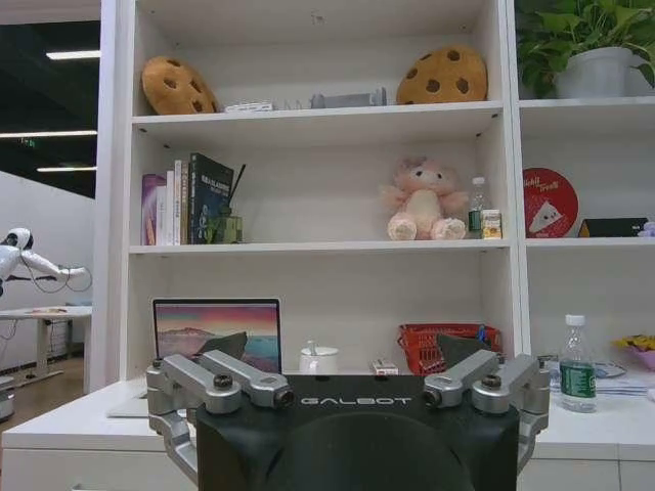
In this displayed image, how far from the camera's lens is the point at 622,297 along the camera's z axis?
116.0 cm

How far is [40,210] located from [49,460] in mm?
5182

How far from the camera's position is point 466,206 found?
3.608 ft

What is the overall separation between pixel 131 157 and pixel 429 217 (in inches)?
31.89

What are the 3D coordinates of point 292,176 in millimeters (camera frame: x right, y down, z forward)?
(-96, -230, 1260)

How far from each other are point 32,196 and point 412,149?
5.128 metres

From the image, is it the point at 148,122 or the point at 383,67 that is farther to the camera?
the point at 383,67

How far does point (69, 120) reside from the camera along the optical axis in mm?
6434

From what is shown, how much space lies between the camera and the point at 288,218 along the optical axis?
1.253 m

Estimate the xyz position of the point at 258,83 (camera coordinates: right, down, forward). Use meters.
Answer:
(-0.209, -0.541, 1.293)

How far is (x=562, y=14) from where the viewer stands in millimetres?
952

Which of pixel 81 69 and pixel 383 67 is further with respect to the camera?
pixel 81 69

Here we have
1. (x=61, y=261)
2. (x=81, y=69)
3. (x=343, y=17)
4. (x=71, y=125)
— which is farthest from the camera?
(x=71, y=125)

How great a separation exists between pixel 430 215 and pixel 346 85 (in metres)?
0.519

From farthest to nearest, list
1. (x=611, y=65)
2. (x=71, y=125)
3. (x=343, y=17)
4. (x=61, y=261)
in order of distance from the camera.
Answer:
(x=71, y=125) → (x=61, y=261) → (x=343, y=17) → (x=611, y=65)

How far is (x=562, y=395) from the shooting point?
30.37 inches

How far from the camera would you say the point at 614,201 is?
3.868ft

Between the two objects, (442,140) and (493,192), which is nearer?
(493,192)

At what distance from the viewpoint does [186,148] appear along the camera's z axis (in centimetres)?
126.9

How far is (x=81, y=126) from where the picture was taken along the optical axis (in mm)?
6627

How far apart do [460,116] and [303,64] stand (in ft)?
1.796

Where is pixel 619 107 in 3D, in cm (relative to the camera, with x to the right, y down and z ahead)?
(73.8, -35.3, 98.5)

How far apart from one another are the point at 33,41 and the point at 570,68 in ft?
15.673
